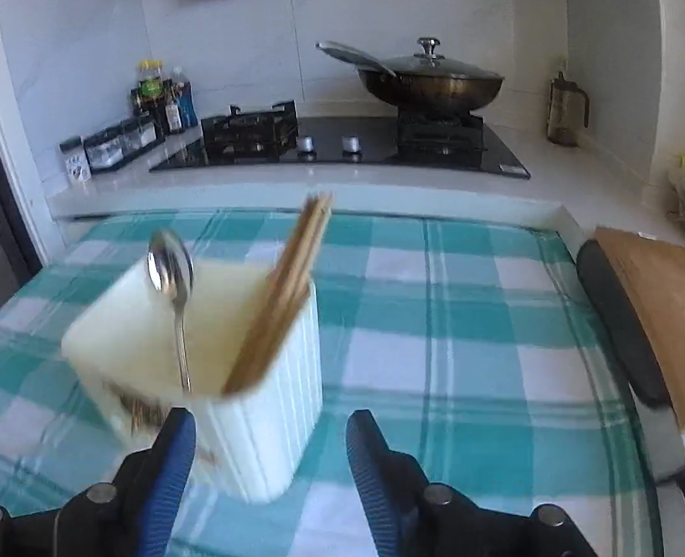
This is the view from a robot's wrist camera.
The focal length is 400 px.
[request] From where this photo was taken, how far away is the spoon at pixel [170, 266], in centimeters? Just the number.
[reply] 30.5
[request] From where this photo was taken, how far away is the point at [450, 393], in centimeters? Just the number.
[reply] 34.3
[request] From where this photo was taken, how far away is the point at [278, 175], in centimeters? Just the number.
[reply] 65.7
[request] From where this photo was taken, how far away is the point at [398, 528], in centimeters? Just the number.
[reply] 6.8
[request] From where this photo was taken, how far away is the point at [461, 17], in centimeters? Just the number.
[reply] 88.3
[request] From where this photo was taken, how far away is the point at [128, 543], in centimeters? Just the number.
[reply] 5.5
